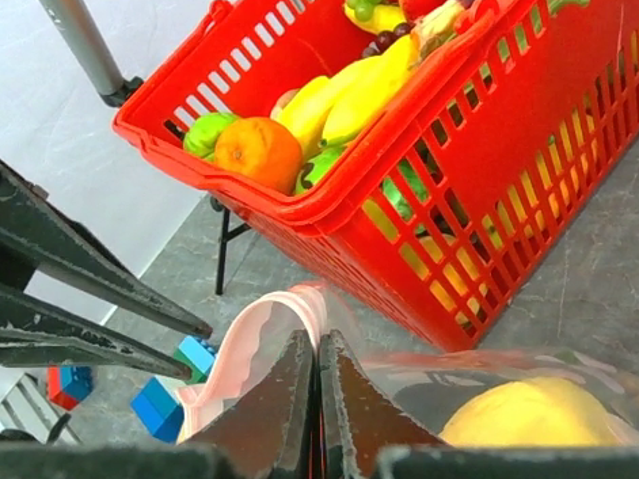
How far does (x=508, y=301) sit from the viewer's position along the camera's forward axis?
0.476m

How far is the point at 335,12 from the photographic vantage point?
0.604 metres

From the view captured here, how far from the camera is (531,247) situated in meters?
0.464

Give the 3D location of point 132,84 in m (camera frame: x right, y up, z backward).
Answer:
(-0.196, 0.161, -0.624)

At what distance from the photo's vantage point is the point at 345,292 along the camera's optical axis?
1.930 ft

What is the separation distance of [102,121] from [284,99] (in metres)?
0.364

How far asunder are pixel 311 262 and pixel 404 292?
171 mm

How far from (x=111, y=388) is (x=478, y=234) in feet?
1.635

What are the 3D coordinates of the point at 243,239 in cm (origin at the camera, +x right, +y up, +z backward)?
(-9.5, -0.1, -73.9)

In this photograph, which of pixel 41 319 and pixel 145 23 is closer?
pixel 41 319

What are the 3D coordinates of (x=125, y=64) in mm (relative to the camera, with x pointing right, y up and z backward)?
(-271, 244, -834)

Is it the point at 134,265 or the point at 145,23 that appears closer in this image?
the point at 145,23

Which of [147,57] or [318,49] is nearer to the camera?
[318,49]

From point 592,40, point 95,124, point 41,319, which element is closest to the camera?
point 41,319

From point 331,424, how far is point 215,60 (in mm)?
511

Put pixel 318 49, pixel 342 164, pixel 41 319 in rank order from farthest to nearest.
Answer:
pixel 318 49, pixel 342 164, pixel 41 319

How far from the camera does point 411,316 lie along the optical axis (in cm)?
41.1

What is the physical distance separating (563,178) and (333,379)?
39.8 cm

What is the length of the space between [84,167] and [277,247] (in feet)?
1.188

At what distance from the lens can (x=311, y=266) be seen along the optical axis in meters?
0.578

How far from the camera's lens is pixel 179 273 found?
76.9 centimetres

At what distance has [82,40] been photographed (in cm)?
55.4

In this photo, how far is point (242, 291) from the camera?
677 millimetres
